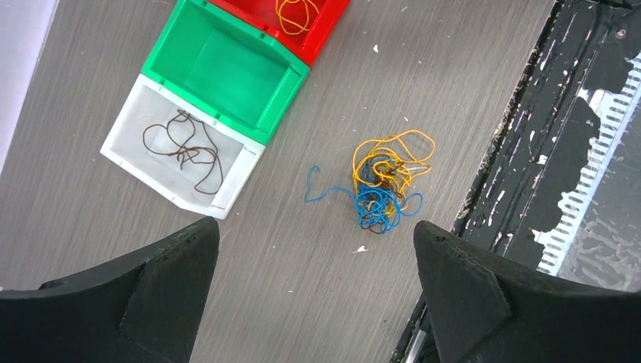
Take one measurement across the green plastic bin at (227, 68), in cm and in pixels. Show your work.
Physical size ≈ 18.4 cm
Edge pixels: (163, 31), (289, 104)
Apparent size = sqrt((289 - 163)^2 + (104 - 31)^2) = 146 px
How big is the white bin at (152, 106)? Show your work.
Physical size ≈ 18.6 cm
Edge pixels: (118, 115), (241, 188)
Apparent size = sqrt((241 - 118)^2 + (188 - 115)^2) = 143 px
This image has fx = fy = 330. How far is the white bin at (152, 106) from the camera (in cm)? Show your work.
Depth = focal length * physical size / apparent size = 330 * 18.6 / 143 = 42.9 cm
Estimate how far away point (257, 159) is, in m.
0.451
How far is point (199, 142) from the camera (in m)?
0.488
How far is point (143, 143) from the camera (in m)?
0.464
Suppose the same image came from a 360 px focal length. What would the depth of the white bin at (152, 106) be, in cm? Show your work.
Depth = focal length * physical size / apparent size = 360 * 18.6 / 143 = 46.8 cm
